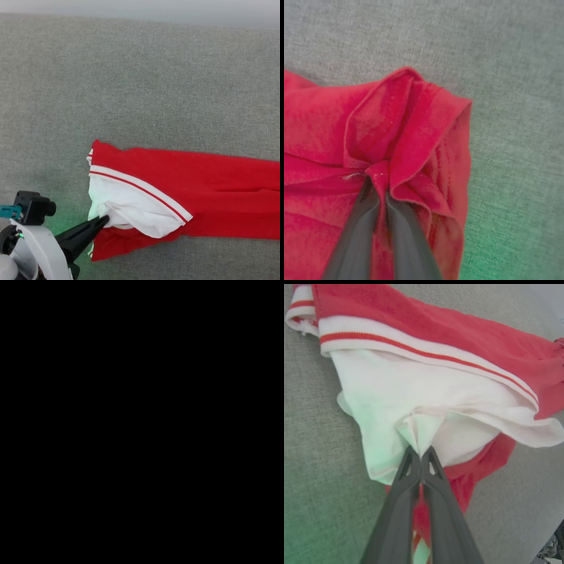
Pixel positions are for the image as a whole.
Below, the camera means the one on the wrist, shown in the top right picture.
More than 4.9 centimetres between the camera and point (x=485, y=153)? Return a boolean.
true

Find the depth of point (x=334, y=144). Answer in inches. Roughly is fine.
3 inches

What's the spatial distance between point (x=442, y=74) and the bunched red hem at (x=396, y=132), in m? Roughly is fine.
0.04 metres

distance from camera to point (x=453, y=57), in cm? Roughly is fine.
10 centimetres

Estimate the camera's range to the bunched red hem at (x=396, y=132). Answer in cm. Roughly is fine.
9 centimetres

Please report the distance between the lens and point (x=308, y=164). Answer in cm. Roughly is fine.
9 centimetres

